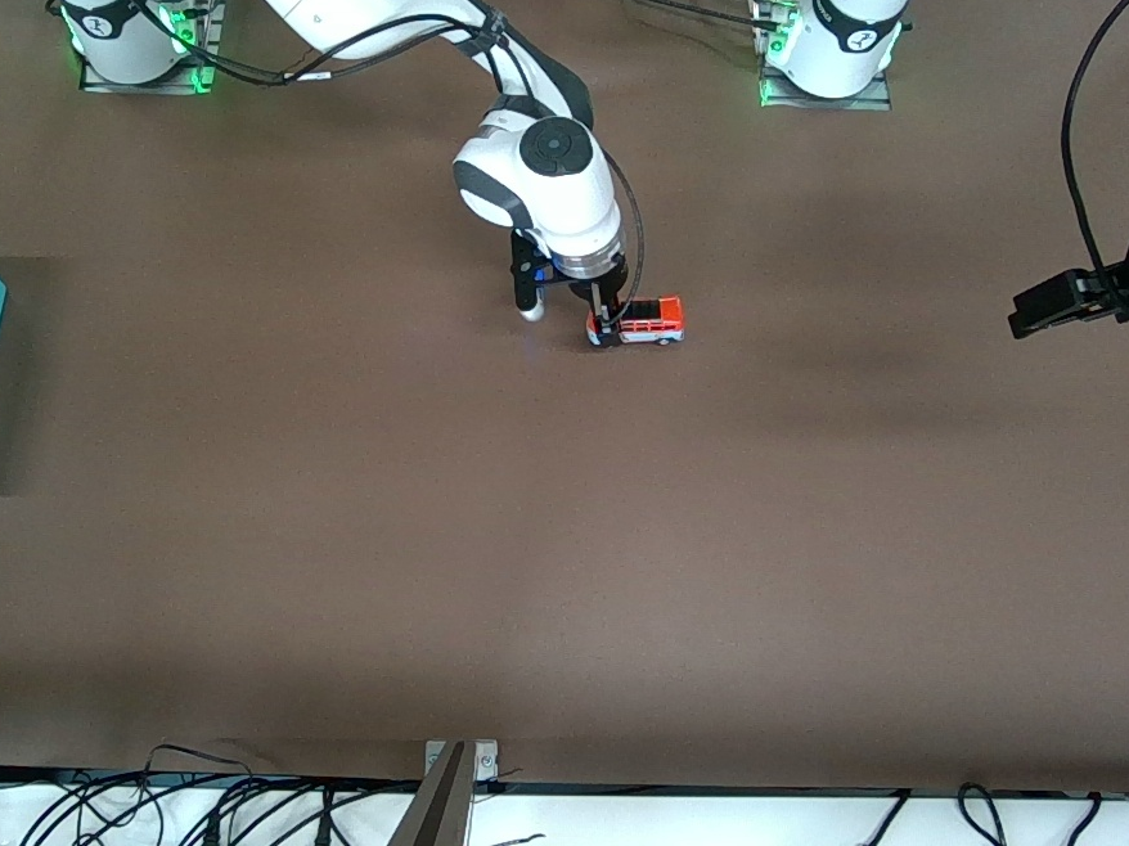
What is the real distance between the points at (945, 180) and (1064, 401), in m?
0.345
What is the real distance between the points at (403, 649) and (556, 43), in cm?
88.1
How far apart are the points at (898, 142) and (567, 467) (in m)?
0.691
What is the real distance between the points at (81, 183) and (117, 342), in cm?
26.1
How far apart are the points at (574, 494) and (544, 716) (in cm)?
26.5
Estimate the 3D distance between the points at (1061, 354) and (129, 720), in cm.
127.0
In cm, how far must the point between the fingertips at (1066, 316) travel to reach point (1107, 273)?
10.6
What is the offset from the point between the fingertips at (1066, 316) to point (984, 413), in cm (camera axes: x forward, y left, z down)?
39.5, -17.1, 9.4
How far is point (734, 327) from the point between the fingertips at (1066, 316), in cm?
45.5
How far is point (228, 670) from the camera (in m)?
0.991
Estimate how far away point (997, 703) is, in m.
0.982
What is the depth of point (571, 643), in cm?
100.0
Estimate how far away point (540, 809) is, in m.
0.949
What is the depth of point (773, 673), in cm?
99.1
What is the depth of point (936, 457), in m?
1.076
